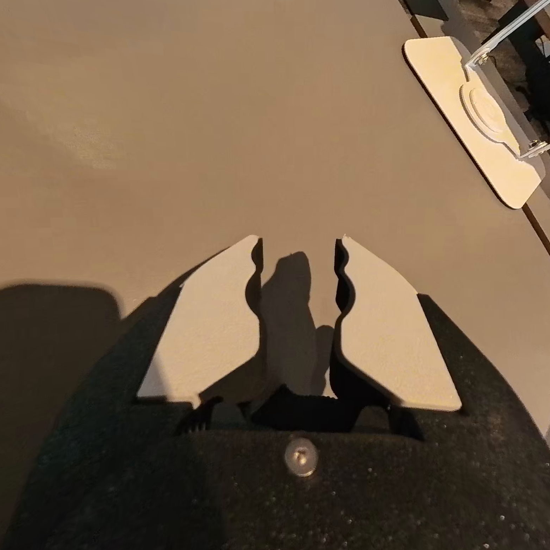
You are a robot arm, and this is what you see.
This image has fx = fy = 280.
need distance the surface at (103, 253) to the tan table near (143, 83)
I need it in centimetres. 10.2 cm
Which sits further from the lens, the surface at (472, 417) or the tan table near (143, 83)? the tan table near (143, 83)
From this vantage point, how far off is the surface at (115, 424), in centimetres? 6.2 cm
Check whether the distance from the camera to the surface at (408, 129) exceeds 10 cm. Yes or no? yes
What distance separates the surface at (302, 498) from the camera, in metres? 0.047 m
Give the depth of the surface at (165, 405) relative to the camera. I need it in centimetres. 6.5 cm
